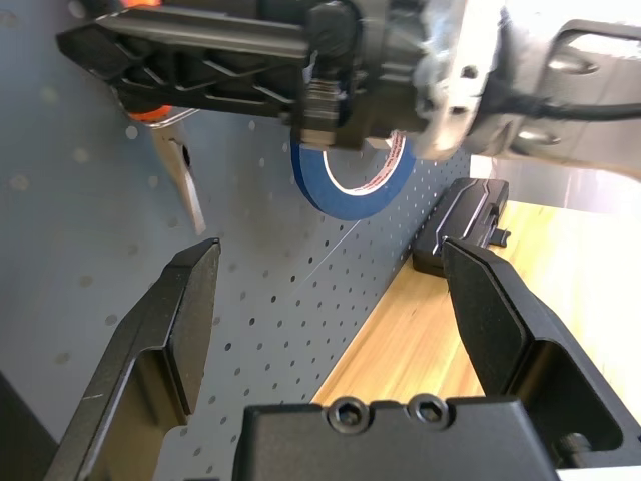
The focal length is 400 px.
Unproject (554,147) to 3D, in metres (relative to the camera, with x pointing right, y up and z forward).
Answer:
(0.087, 0.036, 0.145)

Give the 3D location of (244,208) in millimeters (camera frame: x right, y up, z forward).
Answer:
(-45, 21, 237)

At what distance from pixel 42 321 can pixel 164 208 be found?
68 millimetres

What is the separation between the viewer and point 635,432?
0.212 feet

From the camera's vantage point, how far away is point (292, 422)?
2.39 inches

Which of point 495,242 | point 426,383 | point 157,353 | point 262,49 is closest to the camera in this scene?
point 157,353

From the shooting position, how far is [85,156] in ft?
0.502

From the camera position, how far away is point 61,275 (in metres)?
0.155

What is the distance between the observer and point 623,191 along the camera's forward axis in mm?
842

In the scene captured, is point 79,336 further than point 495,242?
No

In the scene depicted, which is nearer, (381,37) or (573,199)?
(381,37)

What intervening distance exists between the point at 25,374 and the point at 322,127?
148 mm

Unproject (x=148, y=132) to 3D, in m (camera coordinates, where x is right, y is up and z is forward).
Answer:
(-0.076, 0.049, 0.174)

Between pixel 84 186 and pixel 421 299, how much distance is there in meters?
0.396

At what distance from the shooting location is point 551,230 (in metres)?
0.566

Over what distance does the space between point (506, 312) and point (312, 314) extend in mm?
259

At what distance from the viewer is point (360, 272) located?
0.407m

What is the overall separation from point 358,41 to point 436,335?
0.360 metres

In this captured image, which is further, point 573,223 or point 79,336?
point 573,223

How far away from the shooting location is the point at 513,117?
0.466 ft

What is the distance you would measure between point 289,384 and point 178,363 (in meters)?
0.265

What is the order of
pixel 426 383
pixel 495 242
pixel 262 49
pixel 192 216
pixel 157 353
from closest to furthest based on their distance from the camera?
pixel 157 353 < pixel 262 49 < pixel 192 216 < pixel 426 383 < pixel 495 242

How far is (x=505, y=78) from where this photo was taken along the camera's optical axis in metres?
0.135
